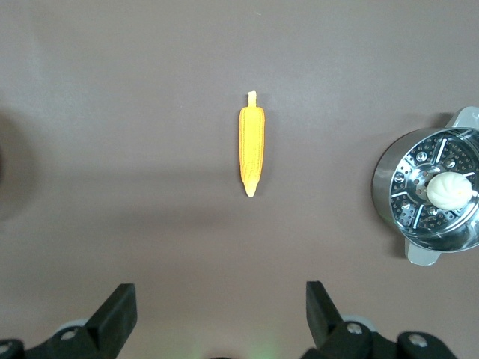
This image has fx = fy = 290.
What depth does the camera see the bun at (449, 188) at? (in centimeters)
57.0 centimeters
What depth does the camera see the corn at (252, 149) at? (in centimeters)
56.4 centimeters
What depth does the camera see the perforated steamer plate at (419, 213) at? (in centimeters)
61.7 centimeters
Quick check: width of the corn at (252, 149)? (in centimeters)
5.0 centimeters
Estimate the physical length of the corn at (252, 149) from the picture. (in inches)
8.2 inches
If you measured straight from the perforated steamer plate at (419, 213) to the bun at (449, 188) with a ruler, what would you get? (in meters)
0.079 meters
